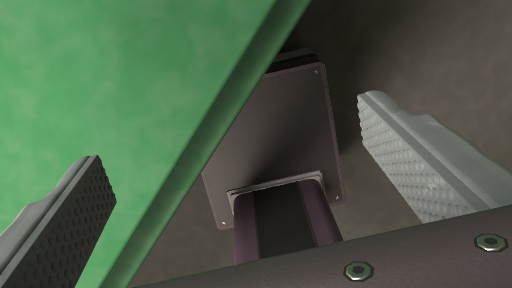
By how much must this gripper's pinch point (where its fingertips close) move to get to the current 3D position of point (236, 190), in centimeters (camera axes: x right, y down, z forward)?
(-4.5, 12.9, 103.8)

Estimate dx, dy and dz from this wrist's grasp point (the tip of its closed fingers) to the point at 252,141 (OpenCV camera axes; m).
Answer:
(0.000, -0.009, 0.993)

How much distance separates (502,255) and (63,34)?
0.629 meters

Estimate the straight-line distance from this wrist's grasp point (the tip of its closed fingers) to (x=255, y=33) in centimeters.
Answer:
45.0

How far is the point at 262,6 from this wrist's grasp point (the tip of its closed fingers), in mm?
449

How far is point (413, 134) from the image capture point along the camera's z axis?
0.131 metres

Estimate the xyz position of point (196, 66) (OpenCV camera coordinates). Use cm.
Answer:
(-8.5, -11.1, 61.7)

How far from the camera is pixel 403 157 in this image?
132 mm

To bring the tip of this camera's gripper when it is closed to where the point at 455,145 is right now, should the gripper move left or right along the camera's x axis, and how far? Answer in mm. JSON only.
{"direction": "right", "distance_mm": 65}

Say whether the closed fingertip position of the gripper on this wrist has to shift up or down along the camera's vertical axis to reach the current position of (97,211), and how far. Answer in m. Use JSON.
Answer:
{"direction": "down", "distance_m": 0.024}

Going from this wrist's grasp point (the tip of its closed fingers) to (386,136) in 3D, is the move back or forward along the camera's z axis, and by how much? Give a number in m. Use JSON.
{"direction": "back", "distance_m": 0.039}

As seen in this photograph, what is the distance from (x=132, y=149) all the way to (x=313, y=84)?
1.973ft

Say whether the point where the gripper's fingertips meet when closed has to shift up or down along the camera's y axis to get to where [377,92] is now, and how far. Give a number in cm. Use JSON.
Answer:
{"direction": "up", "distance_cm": 2.3}

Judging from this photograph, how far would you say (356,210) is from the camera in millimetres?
1561

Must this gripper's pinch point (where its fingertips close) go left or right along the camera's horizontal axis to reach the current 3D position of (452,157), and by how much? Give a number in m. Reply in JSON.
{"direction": "right", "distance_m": 0.061}

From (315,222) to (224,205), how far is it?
0.332 m

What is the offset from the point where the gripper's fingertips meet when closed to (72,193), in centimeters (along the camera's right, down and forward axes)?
(-5.5, 1.5, -3.3)

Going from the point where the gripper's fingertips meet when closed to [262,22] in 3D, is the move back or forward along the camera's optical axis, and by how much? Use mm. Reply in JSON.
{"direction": "forward", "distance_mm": 416}

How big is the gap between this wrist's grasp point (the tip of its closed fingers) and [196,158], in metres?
0.552

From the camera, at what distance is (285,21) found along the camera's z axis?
0.654 metres
